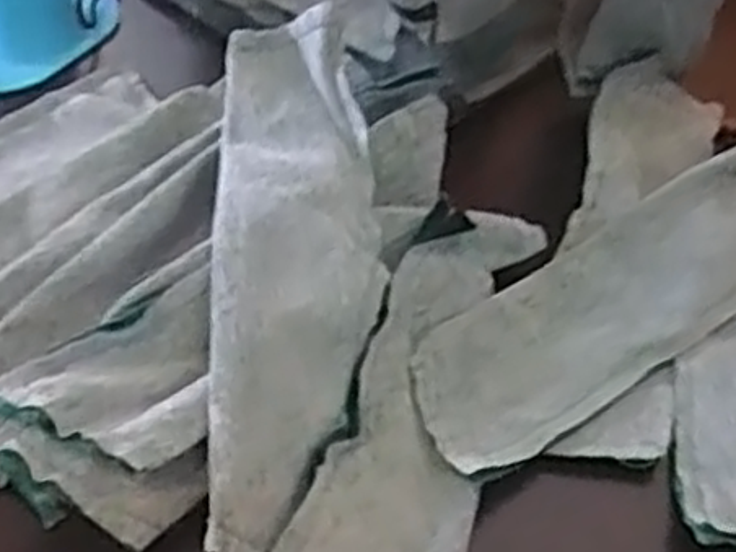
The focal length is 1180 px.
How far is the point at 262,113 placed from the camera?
380 millimetres

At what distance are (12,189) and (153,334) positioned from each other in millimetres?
103

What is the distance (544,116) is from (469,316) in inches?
6.06

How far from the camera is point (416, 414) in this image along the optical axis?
349 mm

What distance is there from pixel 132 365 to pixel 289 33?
131mm

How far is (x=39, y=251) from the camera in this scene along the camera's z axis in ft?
1.20

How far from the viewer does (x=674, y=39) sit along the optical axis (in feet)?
1.50

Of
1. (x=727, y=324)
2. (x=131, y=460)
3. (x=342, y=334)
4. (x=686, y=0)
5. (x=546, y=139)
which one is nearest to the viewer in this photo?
(x=131, y=460)

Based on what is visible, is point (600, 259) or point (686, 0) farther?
point (686, 0)

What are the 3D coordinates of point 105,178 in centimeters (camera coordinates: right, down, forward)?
(-9.0, -3.3, 39.8)

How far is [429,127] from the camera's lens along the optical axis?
397 mm

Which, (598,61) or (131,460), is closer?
(131,460)

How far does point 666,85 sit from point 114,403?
0.27 m

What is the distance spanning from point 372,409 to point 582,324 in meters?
0.08

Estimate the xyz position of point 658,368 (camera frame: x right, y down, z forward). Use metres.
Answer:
(0.093, 0.030, 0.378)

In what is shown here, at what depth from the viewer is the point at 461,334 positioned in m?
0.37

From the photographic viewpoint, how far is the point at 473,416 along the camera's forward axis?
0.35 meters

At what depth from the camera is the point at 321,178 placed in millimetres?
364

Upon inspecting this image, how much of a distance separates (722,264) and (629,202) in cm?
3.9

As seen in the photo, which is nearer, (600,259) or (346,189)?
(346,189)

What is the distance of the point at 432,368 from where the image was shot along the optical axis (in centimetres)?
35.9

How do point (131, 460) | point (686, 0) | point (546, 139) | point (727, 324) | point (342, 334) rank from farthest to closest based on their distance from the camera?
point (546, 139) > point (686, 0) > point (727, 324) > point (342, 334) > point (131, 460)

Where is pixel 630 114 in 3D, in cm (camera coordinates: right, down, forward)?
(10.4, -6.3, 46.7)
